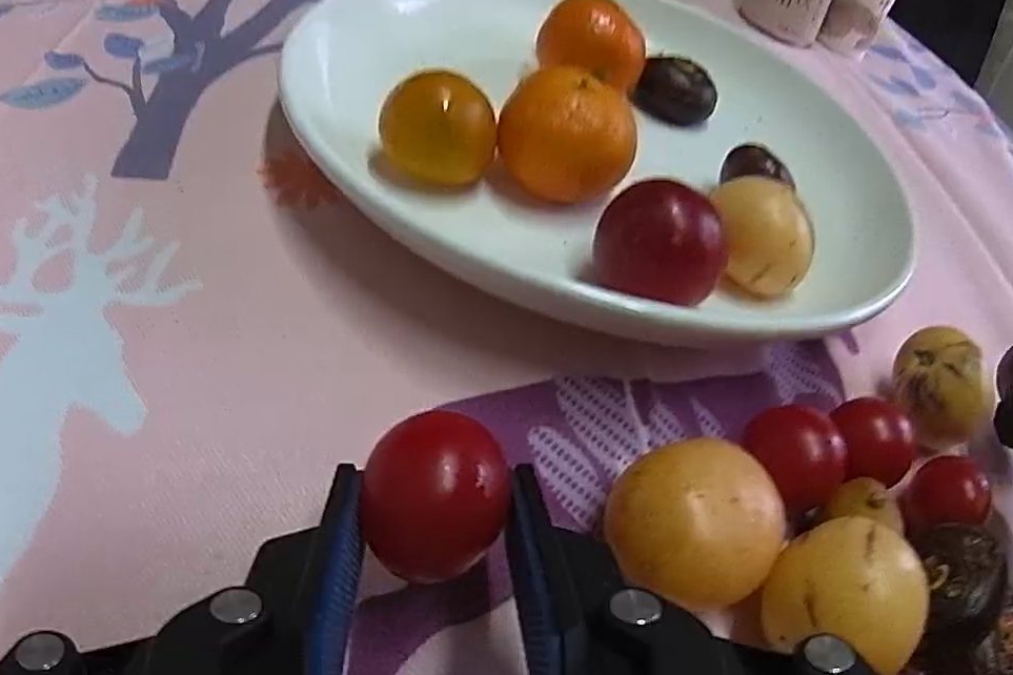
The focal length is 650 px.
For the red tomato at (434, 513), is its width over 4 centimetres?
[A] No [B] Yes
[A] No
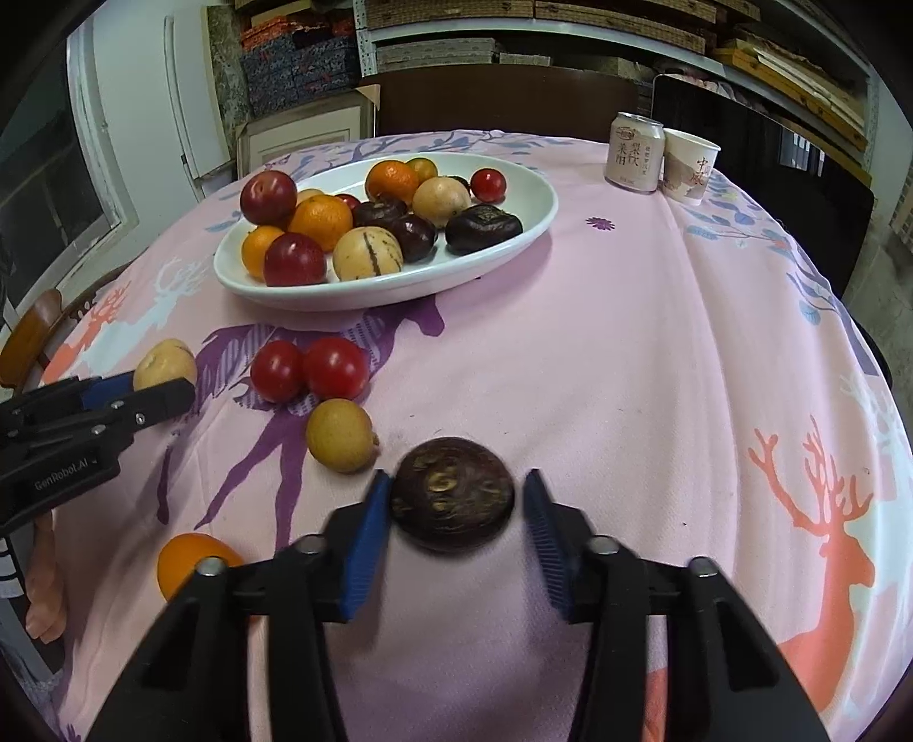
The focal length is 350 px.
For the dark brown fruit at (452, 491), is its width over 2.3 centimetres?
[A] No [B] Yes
[B] Yes
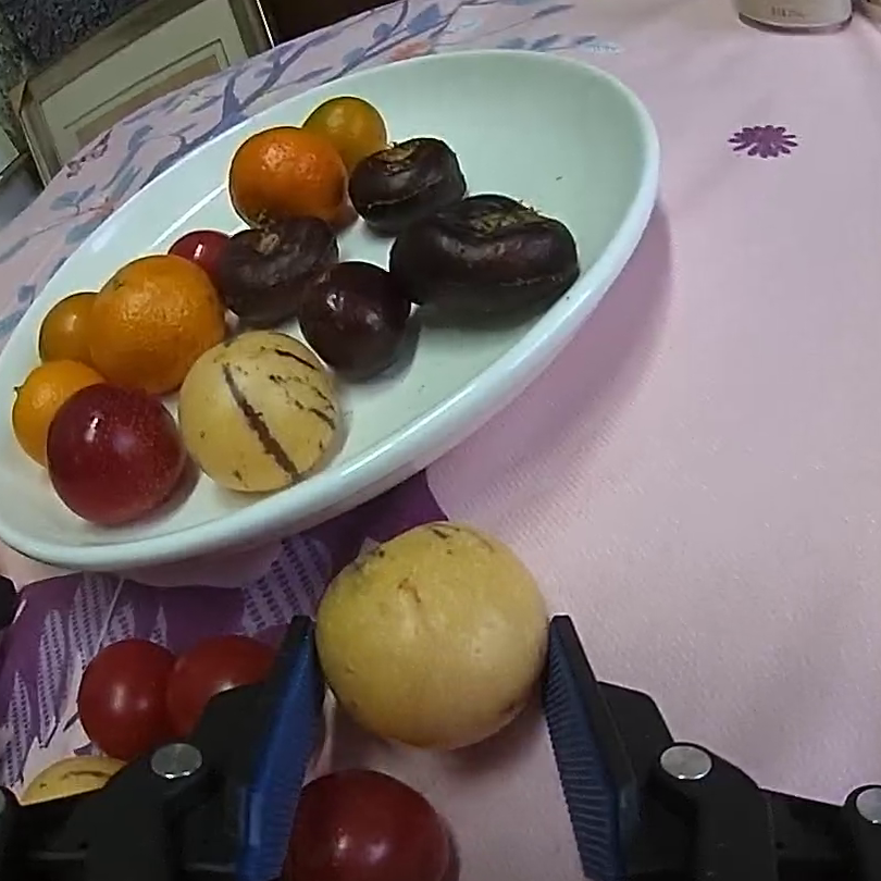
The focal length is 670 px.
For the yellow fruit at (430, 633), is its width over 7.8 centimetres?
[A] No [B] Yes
[A] No
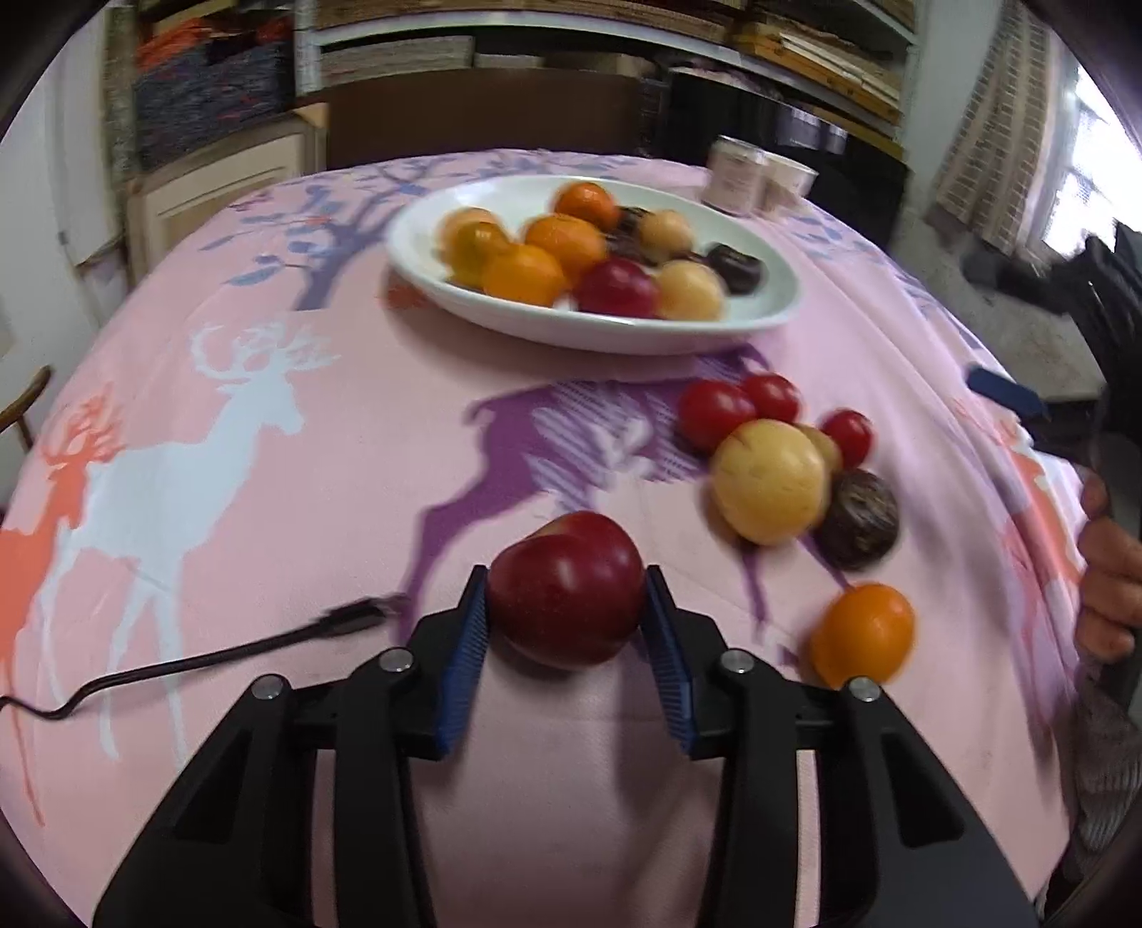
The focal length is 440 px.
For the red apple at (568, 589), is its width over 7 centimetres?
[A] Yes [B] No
[B] No
